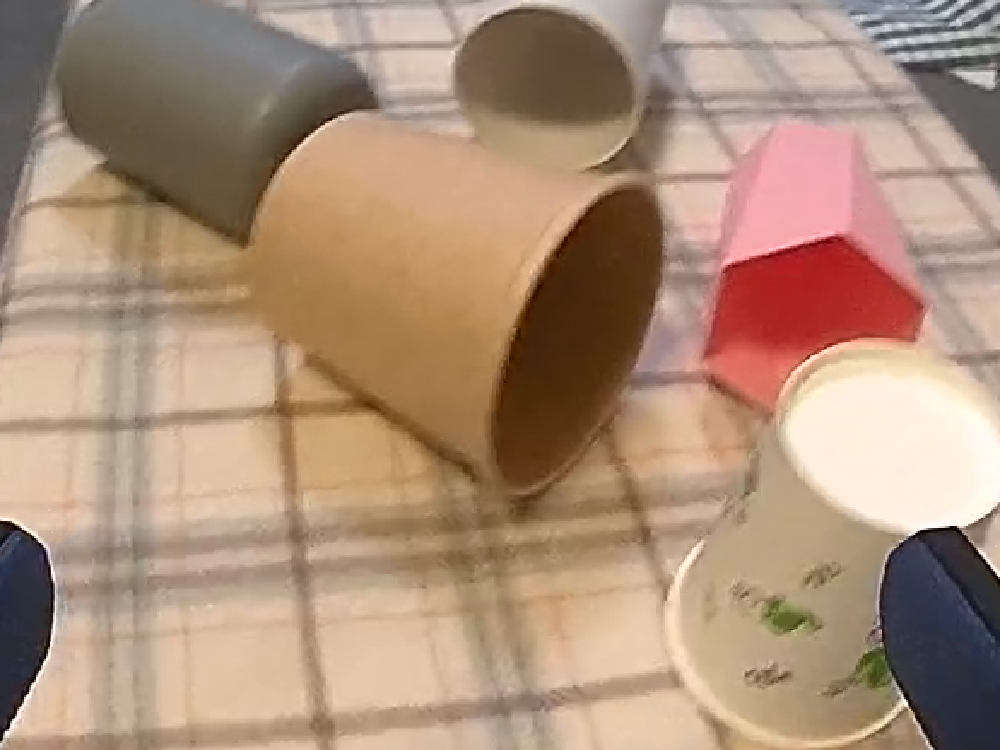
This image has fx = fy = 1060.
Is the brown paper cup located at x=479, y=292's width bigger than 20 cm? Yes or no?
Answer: no
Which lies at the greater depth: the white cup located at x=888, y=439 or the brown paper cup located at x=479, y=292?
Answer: brown paper cup
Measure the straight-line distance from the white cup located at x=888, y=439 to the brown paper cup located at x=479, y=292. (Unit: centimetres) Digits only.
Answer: 9.6
